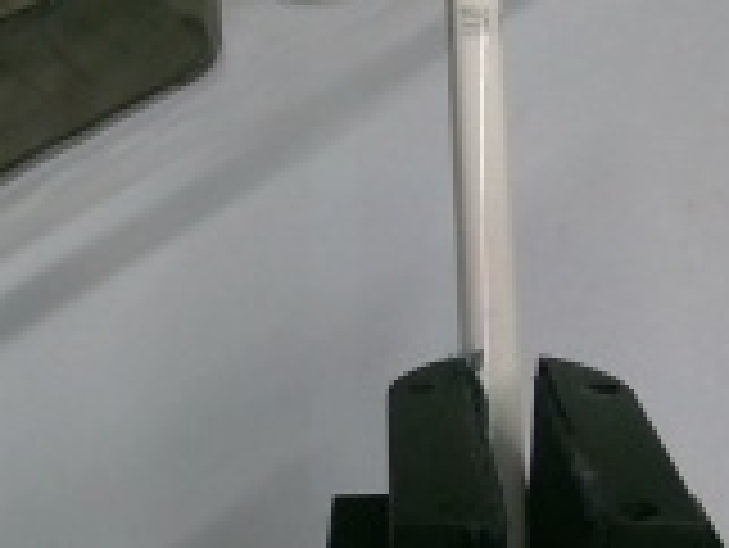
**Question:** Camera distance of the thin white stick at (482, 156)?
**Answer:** 12.2 cm

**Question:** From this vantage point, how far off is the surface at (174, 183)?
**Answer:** 19.9 cm

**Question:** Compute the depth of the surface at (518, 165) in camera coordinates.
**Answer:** 20.7 cm

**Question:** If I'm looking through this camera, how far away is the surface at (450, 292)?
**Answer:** 18.6 cm

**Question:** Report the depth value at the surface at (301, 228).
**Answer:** 19.4 cm

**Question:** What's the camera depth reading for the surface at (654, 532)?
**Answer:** 7.4 cm

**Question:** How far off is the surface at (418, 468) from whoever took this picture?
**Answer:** 8.5 cm

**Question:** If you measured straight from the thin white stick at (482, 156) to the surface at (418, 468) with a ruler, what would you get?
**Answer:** 5.0 cm

